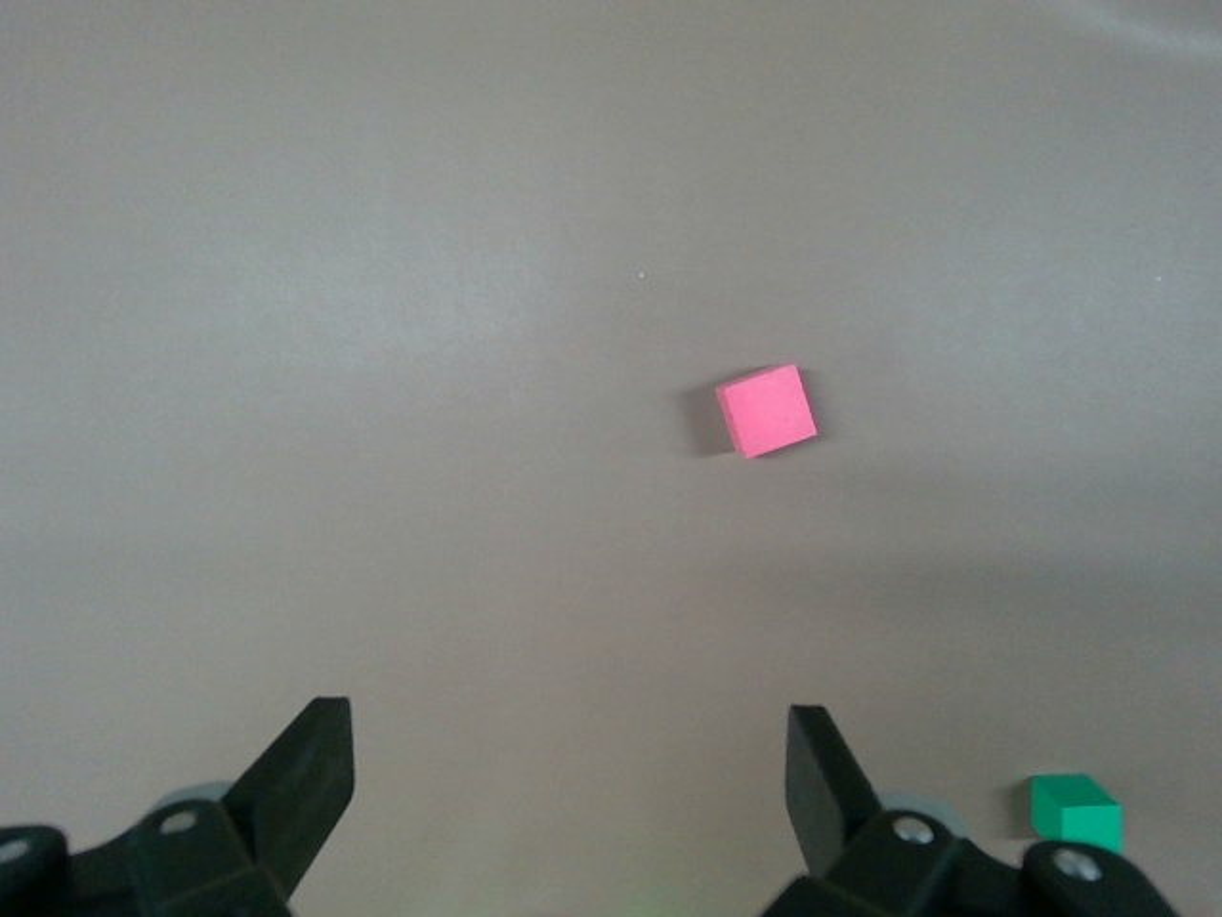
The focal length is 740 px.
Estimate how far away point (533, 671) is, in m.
0.67
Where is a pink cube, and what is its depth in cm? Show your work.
Position in the image: (766, 405)
Endpoints: (728, 423), (806, 397)
Span in the image = √((806 - 728)² + (423 - 397)²) = 82 px
True span ≈ 6.4 cm
Distance = focal length × true span / span in the image = 740 × 6.4 / 82 = 57.8 cm
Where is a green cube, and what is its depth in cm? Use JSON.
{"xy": [1072, 807], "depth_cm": 63.0}
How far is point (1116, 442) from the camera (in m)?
0.63
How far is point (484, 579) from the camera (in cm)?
66.4
